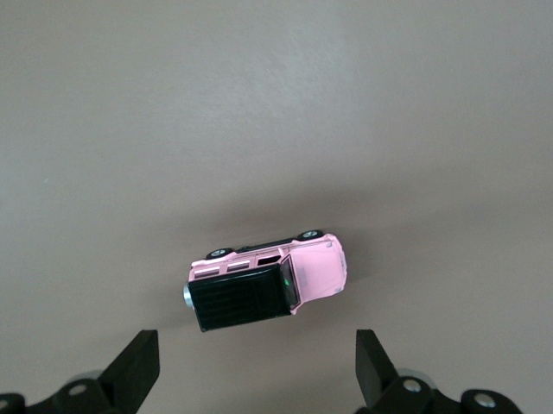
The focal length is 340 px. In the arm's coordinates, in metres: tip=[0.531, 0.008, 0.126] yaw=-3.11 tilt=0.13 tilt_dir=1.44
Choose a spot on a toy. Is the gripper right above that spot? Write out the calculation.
Toy: at (268, 285)
Where the gripper would land: (266, 276)
Error right in the image ≈ 0.001 m
Error up in the image ≈ -0.007 m
Image right, in the arm's axes = (cos(yaw), sin(yaw)) = (cos(-3.11), sin(-3.11)) = (-1.000, -0.032)
Image up, in the arm's axes = (-sin(yaw), cos(yaw)) = (0.032, -1.000)
Move = error right × image right + error up × image up = 0.001 × (-1.000, -0.032) + (-0.007) × (0.032, -1.000) = (-0.001, 0.007) m
New position = tip + move = (0.531, 0.008) + (-0.001, 0.007) = (0.530, 0.015) m
Distance to move = √((-0.001)² + 0.007²) = 0.007 m
Lined up (within 0.02 m)? 0.007 < 0.02, so yes
